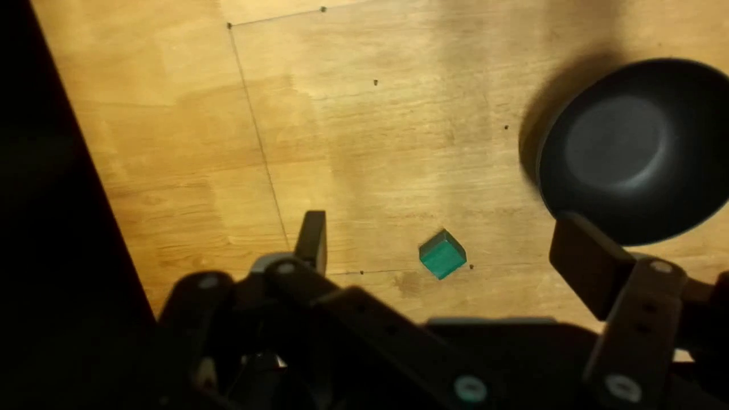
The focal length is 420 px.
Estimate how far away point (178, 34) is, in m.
0.519
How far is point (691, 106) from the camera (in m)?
0.416
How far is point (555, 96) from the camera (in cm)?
46.6
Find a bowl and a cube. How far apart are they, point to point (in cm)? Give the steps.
Bowl: pixel (637, 148), depth: about 45.7 cm
Cube: pixel (443, 255), depth: about 54.5 cm
Offset in the image plane: about 23.4 cm
Depth offset = 54.5 - 45.7 = 8.8 cm
Distance = sqrt(offset in the image plane^2 + depth offset^2) = sqrt(23.4^2 + 8.8^2) = 25.0 cm
